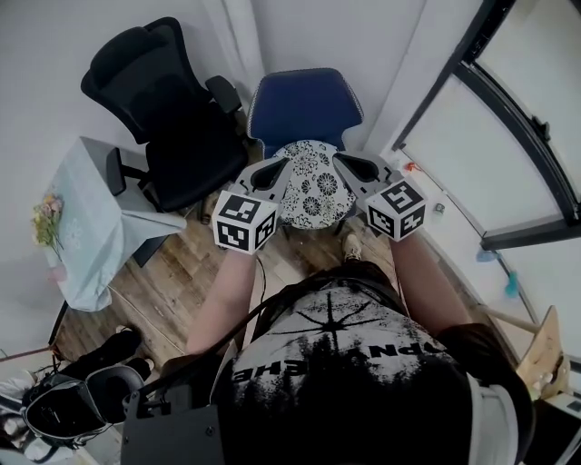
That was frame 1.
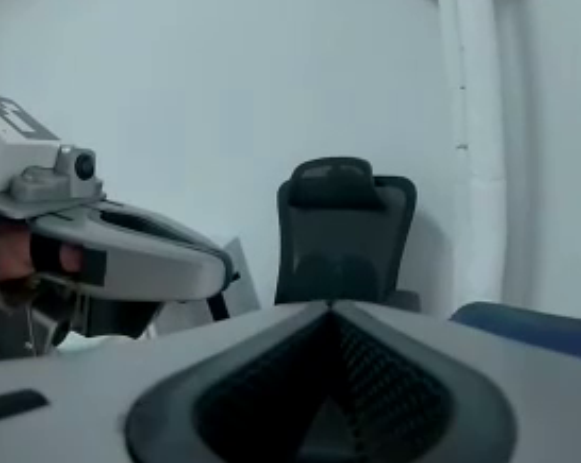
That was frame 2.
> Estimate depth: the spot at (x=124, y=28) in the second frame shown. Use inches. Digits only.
35.9
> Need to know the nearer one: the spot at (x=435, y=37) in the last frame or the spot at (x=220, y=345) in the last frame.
spot at (x=220, y=345) in the last frame
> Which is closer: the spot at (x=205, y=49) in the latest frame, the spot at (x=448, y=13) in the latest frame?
spot at (x=448, y=13) in the latest frame
